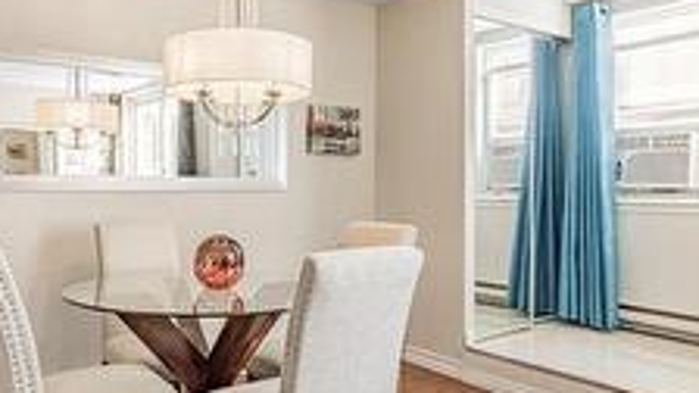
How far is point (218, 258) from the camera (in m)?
2.281
